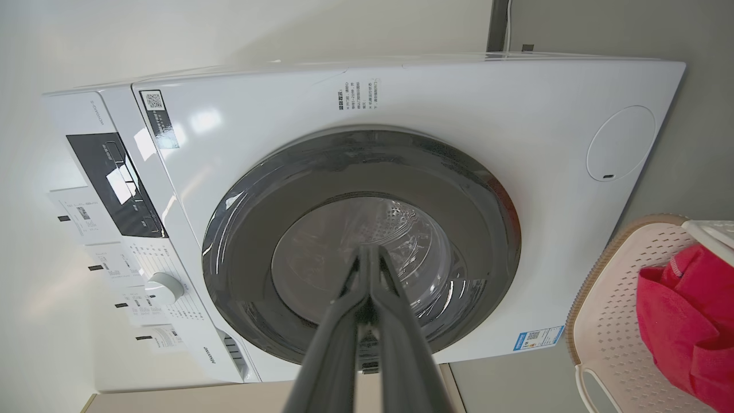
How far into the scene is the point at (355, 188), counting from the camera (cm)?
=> 37.0 cm
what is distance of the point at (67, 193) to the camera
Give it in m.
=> 0.470 m
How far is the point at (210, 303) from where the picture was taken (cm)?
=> 55.7 cm
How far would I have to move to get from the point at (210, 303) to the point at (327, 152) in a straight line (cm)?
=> 42.3 cm
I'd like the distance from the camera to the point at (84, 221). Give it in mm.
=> 495 mm
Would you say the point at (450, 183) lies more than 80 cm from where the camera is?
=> Nope
